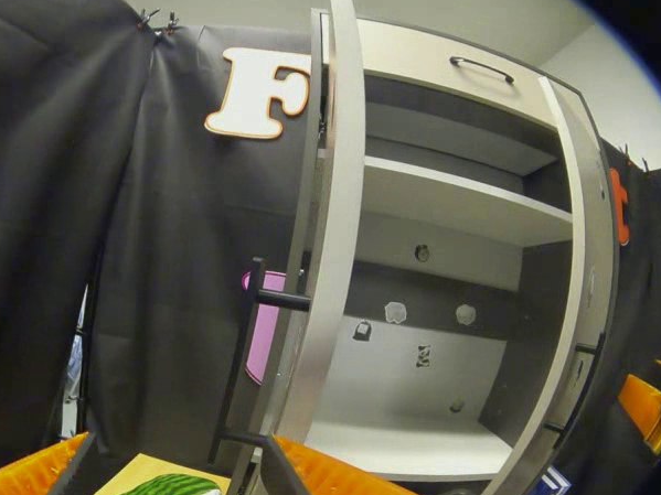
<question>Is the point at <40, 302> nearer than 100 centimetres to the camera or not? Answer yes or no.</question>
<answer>yes</answer>
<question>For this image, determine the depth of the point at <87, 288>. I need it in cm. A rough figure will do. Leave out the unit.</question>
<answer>70</answer>
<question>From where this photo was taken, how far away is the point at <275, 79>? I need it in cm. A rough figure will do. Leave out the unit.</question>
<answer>83</answer>
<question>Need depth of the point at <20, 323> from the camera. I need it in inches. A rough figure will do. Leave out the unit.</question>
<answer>18</answer>
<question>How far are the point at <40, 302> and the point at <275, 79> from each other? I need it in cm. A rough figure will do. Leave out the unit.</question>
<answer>83</answer>
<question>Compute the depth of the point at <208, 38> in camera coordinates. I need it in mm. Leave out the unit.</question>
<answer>858</answer>
